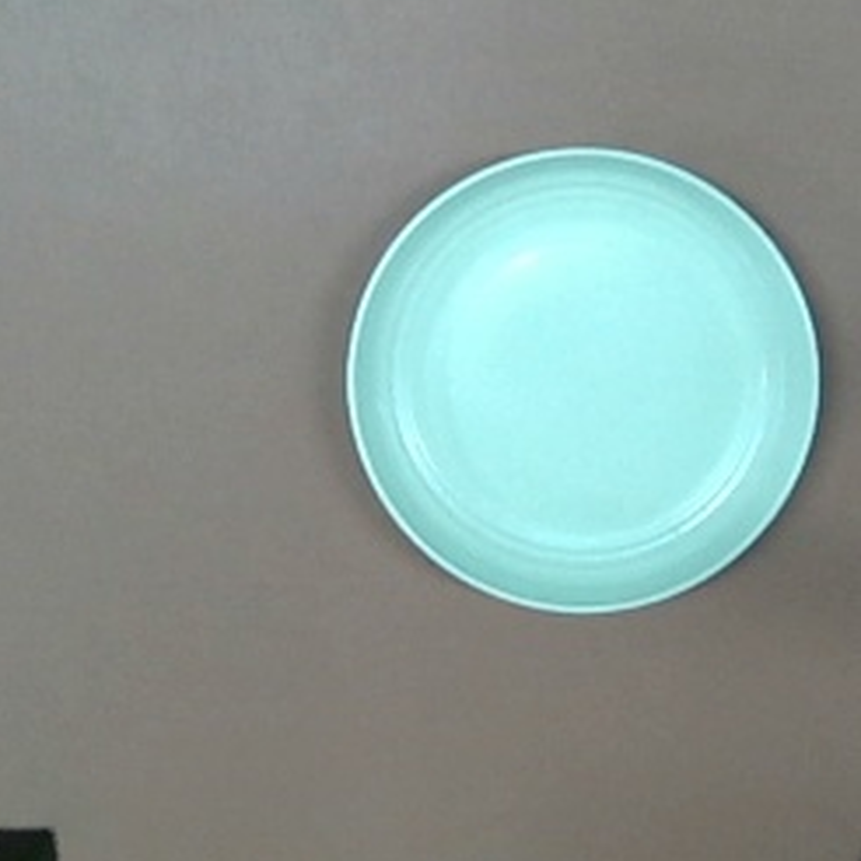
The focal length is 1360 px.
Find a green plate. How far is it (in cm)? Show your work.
Location: (582, 383)
Opposite edges: (348, 381), (820, 381)
Size in pixels = 820 − 348 = 472 px
True size ≈ 20.1 cm
Distance from the camera = focal length × true size / size in pixels = 1360 × 20.1 / 472 = 57.9 cm
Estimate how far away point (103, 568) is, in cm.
62.3
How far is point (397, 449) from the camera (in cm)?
59.6
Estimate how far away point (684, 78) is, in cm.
58.0
